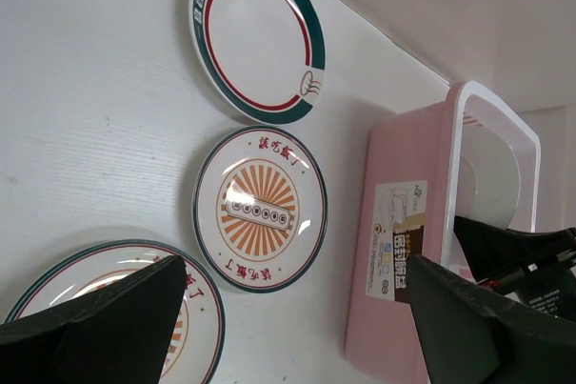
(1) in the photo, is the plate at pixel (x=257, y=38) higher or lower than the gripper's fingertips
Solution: higher
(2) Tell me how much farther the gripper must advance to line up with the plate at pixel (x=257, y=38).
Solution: 320 mm
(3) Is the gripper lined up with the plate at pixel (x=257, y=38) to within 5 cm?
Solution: no
